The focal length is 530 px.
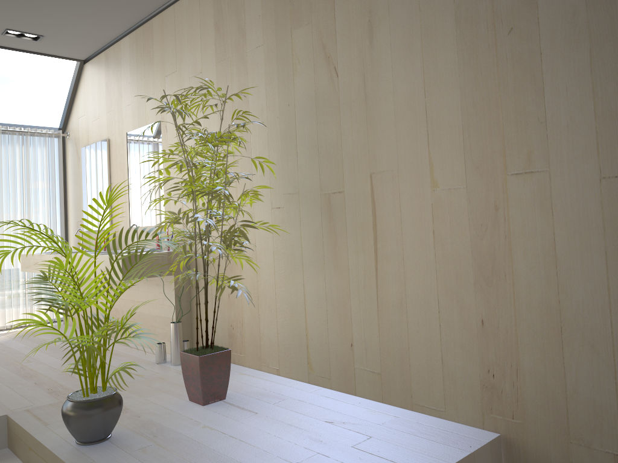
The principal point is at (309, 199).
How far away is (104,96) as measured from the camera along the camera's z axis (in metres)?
5.21

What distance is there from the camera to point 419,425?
7.79 ft

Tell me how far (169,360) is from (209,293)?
55cm

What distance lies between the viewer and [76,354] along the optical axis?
4.20m

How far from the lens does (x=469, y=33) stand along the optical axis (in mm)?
2344

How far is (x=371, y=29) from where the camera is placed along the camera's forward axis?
275cm

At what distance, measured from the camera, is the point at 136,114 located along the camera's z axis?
472cm

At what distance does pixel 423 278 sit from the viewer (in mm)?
2520

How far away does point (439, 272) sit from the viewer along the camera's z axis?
2.46 metres

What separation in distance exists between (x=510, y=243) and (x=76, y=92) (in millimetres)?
5055

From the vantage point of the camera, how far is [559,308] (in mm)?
2066

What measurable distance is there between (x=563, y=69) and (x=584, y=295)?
0.86 m

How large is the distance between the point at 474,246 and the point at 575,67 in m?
0.82

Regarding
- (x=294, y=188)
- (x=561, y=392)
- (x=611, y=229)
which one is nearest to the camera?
(x=611, y=229)

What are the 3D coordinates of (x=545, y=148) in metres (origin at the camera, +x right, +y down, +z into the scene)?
(0.93, -0.20, 2.10)

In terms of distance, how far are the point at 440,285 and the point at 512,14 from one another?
1.21 metres

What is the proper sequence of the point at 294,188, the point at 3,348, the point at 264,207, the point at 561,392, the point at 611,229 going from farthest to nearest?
the point at 3,348
the point at 264,207
the point at 294,188
the point at 561,392
the point at 611,229

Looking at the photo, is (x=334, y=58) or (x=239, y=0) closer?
(x=334, y=58)

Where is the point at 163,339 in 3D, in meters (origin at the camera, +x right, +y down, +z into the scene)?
(-1.12, 1.07, 4.09)

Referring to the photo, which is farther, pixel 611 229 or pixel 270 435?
pixel 270 435

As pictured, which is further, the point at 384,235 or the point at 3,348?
the point at 3,348

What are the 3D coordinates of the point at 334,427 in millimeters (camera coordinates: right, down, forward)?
(113, 1029, 2412)

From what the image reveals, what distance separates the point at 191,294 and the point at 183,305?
0.32ft
